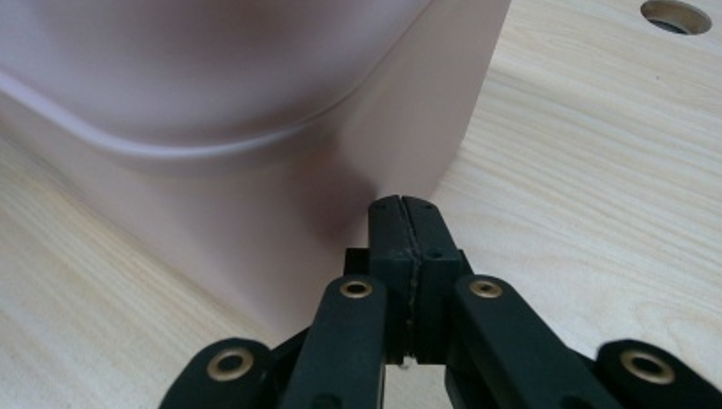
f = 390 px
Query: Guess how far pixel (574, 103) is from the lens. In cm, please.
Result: 23.6 cm.
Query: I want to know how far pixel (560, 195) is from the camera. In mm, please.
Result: 197 mm.
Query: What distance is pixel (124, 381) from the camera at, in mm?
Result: 147 mm.
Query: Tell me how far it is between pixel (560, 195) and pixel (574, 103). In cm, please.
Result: 7.5 cm.
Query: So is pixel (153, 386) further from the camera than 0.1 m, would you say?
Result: Yes.
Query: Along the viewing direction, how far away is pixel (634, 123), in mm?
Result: 226 mm.
